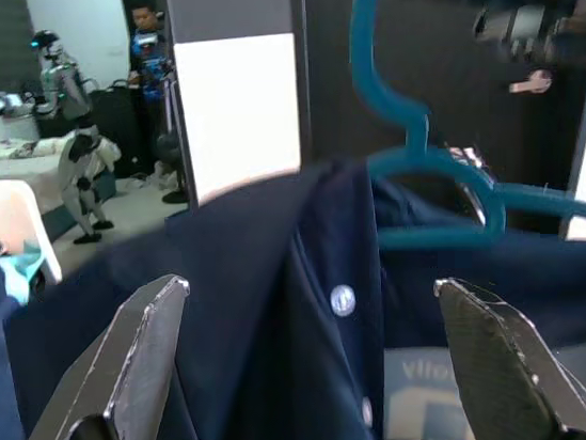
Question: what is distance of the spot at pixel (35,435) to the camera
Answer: 2.6 inches

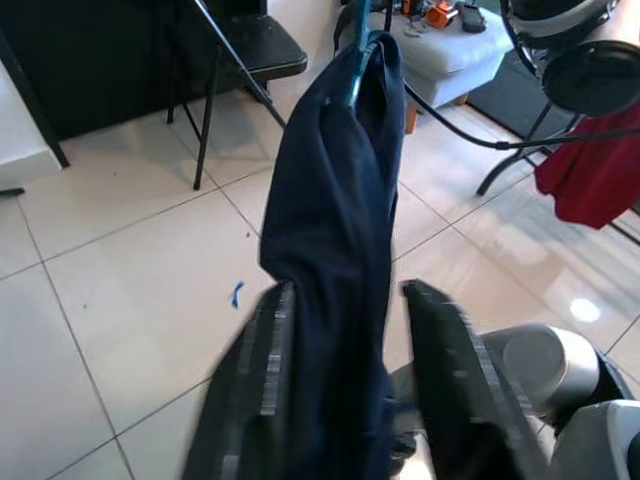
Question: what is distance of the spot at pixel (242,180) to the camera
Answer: 49.7 inches

